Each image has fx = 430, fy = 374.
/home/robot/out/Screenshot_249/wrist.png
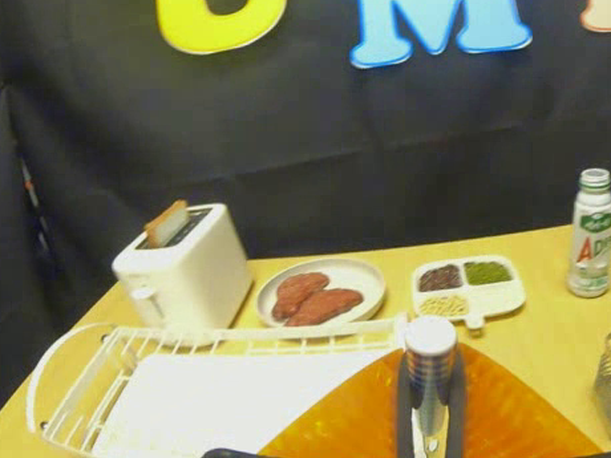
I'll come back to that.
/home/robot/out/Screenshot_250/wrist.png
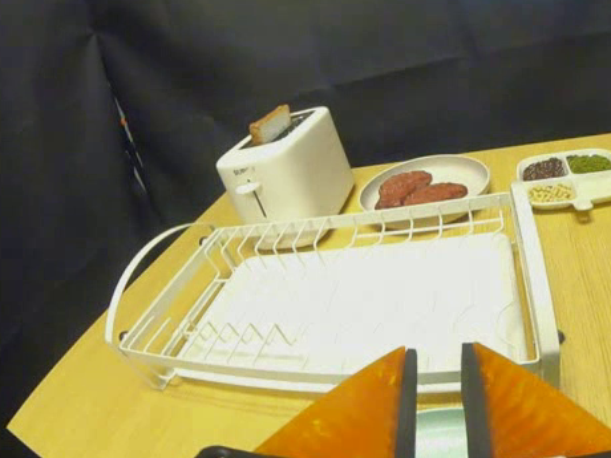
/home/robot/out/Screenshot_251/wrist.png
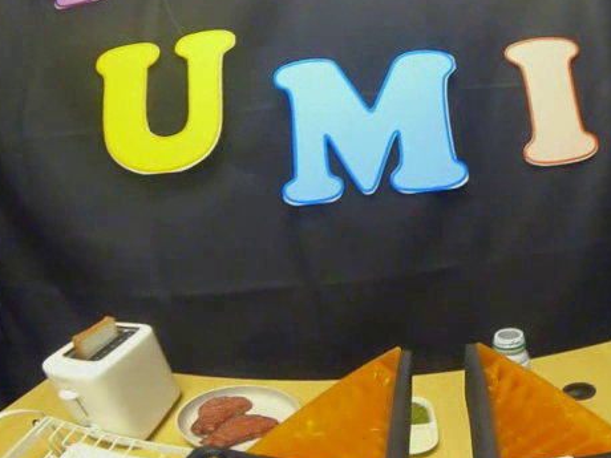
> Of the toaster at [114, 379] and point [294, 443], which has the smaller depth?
Point [294, 443].
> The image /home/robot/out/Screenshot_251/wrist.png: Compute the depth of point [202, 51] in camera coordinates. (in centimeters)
79.4 cm.
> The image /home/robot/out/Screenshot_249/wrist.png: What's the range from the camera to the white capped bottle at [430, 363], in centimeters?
10.7 cm.
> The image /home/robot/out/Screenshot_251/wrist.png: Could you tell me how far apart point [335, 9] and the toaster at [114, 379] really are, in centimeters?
82.8 cm.
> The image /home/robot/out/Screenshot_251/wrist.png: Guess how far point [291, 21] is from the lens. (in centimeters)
77.2 cm.
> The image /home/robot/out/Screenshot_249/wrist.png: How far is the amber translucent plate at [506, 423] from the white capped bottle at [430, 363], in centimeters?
2.8 cm.
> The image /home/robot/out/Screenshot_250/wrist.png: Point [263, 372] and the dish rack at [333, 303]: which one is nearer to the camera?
Point [263, 372].
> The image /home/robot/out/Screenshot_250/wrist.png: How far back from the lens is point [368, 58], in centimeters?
76.3 cm.
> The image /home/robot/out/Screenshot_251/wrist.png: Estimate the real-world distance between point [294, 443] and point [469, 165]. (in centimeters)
75.8 cm.
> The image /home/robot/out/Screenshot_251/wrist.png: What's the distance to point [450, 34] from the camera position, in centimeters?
74.4 cm.
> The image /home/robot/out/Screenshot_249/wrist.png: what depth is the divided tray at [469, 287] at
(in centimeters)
55.5 cm.
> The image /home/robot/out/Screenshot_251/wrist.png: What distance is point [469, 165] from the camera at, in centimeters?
75.9 cm.
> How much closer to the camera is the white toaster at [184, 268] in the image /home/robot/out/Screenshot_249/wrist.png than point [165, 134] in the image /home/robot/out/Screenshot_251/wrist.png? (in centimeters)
26.8 cm.
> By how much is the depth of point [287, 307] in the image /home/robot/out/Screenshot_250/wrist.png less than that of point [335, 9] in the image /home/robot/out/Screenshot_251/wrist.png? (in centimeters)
27.7 cm.
